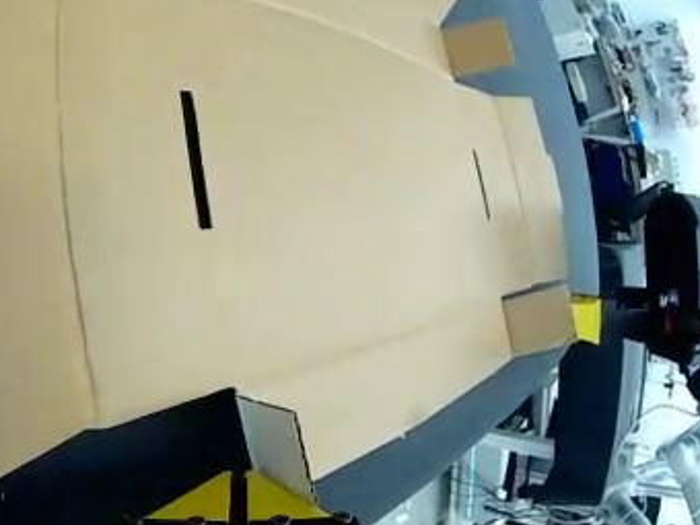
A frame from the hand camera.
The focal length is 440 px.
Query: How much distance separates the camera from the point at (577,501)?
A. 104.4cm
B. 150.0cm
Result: A.
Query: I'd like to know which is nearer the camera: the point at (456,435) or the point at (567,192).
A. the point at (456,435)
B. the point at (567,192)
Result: A.
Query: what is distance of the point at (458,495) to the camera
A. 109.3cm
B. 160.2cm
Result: B.
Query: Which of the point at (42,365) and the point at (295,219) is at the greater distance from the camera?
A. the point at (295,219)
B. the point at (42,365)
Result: A.
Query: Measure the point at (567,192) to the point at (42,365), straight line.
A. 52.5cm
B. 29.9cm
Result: A.
